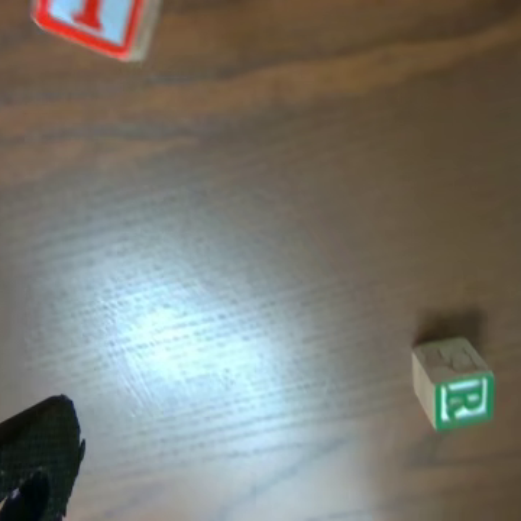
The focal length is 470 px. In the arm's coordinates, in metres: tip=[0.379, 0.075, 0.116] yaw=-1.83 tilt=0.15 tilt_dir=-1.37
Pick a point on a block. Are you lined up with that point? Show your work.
Block: at (452, 375)
Spot straight below the gripper: (261, 235)
Gap right in the picture ≈ 0.089 m
Gap up in the picture ≈ -0.066 m
Picture right, in the arm's axes = (cos(yaw), sin(yaw)) = (cos(-1.83), sin(-1.83)) = (-0.256, -0.967)
Picture up, in the arm's axes = (-sin(yaw), cos(yaw)) = (0.967, -0.256)
Move = gap right × picture right + gap up × picture up = 0.089 × (-0.256, -0.967) + (-0.066) × (0.967, -0.256) = (-0.087, -0.069) m
Target = tip + move = (0.379, 0.075) + (-0.087, -0.069) = (0.292, 0.006) m
Length of the move = √((-0.087)² + (-0.069)²) = 0.111 m
Lined up (within 0.02 m)? 0.111 ≥ 0.02, so no
